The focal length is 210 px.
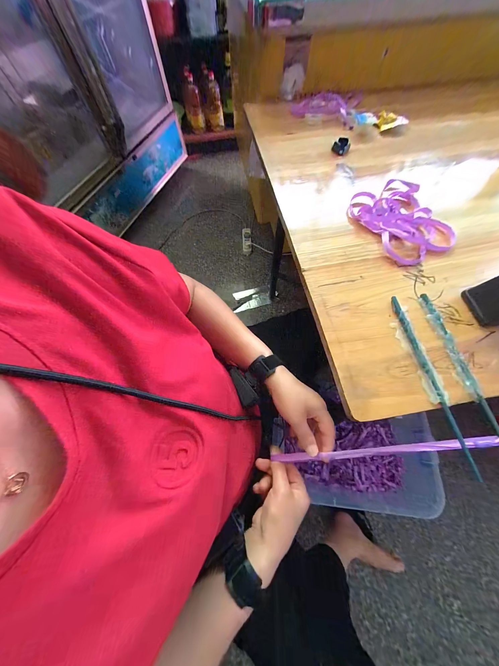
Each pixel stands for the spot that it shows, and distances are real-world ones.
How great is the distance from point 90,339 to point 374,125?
0.754 meters

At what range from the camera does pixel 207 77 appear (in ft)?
5.363

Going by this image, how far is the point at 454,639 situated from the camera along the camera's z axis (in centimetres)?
67.1

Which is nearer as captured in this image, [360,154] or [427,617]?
[360,154]

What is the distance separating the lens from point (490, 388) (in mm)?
278

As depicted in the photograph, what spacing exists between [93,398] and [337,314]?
301 mm

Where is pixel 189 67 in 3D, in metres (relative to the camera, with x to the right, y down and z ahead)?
(-0.483, -2.122, 1.704)

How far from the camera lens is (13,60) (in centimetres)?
106.4

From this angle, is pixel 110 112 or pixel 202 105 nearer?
pixel 110 112

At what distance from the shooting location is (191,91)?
1691 mm

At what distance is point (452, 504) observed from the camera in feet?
2.732

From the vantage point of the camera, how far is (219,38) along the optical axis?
148.8cm

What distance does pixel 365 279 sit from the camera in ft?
1.124

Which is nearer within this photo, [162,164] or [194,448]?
[194,448]

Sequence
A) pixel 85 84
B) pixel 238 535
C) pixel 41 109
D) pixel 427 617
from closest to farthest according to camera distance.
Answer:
1. pixel 238 535
2. pixel 427 617
3. pixel 85 84
4. pixel 41 109

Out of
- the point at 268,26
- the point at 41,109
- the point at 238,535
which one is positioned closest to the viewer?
the point at 238,535

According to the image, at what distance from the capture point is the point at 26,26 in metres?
0.910

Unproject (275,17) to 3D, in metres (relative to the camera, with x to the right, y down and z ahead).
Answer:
(0.060, -0.739, 0.501)

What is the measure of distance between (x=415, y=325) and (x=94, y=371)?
0.390 metres

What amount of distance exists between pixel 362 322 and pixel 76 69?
67.83 inches

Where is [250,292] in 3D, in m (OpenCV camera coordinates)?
(0.003, -0.234, 1.225)

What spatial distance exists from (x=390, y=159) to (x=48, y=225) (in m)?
0.667

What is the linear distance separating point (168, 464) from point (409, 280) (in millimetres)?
414
